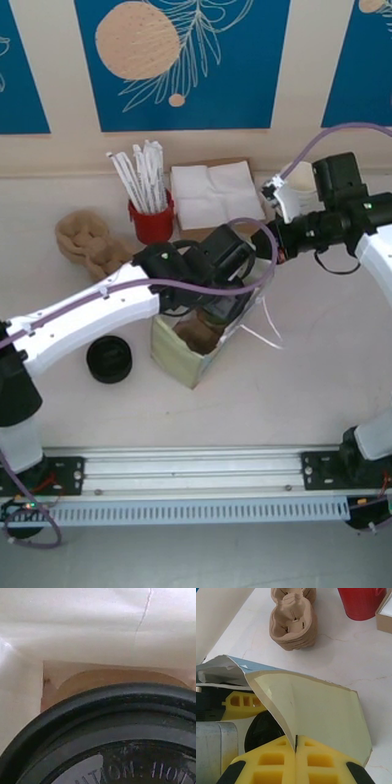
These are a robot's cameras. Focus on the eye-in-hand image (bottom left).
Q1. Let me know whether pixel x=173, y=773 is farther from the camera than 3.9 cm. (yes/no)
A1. Yes

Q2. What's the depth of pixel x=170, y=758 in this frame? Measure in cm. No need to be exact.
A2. 8 cm

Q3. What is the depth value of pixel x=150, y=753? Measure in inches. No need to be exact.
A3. 3 in

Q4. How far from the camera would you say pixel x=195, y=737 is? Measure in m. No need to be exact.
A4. 0.08 m

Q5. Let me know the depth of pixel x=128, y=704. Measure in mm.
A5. 95 mm

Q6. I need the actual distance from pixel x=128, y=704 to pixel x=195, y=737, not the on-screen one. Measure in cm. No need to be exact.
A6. 2 cm

